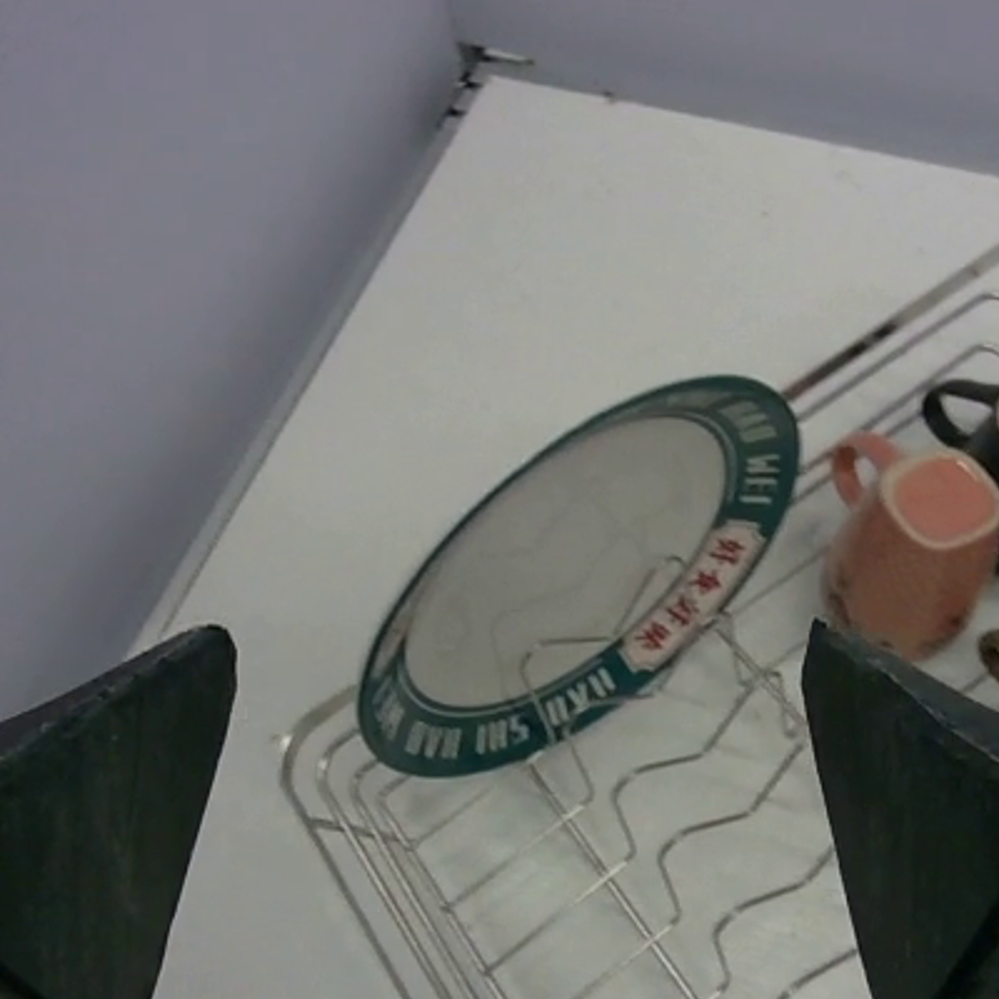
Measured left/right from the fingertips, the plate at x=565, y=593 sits 1.0cm right.
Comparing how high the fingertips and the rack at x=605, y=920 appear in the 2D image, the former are higher.
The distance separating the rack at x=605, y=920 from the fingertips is 30.2cm.
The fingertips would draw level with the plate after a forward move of 16.7cm.
